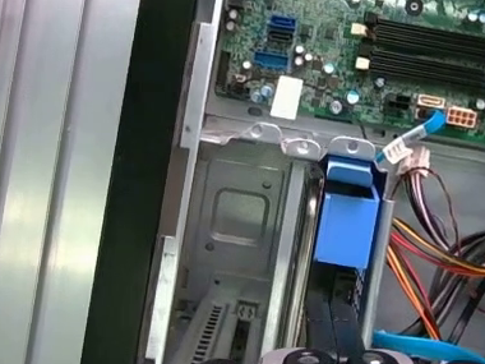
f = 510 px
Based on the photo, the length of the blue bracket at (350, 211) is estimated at 41 mm.
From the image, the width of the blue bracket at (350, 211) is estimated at 22 mm.
